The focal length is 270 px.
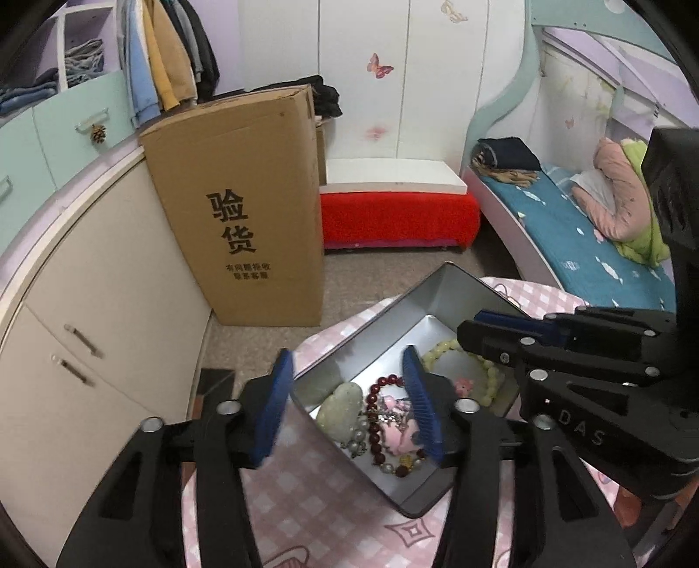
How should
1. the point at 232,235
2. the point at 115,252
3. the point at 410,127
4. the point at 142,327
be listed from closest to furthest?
the point at 115,252, the point at 142,327, the point at 232,235, the point at 410,127

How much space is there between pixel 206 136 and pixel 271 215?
0.288m

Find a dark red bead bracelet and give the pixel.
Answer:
[376,419]

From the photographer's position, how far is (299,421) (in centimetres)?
17.8

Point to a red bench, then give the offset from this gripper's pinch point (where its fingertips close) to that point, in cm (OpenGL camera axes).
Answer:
(398, 214), offset (23.4, 37.2, -101.1)

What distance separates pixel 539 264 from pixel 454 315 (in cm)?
84.9

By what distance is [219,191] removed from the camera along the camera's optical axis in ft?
2.066

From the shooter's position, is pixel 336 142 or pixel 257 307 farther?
pixel 336 142

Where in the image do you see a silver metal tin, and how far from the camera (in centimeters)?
[371, 332], 16.2 centimeters

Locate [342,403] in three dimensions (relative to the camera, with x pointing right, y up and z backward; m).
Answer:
(-0.002, -0.078, -0.176)

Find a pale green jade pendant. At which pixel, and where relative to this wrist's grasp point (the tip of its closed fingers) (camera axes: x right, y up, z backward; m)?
(341,410), offset (-0.002, -0.047, -0.042)

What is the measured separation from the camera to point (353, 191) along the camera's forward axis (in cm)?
109.8

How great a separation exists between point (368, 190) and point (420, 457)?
3.577ft

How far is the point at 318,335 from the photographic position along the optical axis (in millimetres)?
227

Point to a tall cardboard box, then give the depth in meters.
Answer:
(245, 209), 0.686 meters

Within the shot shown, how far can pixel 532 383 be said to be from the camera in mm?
71

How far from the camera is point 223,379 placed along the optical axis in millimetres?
930

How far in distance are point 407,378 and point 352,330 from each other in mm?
128

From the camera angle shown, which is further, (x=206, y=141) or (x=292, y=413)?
(x=206, y=141)

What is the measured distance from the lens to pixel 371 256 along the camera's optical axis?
4.444ft

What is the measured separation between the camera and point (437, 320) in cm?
23.3

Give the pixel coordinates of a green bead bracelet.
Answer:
(489, 375)

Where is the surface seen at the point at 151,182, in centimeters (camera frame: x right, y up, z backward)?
(-55.8, 31.3, -58.5)
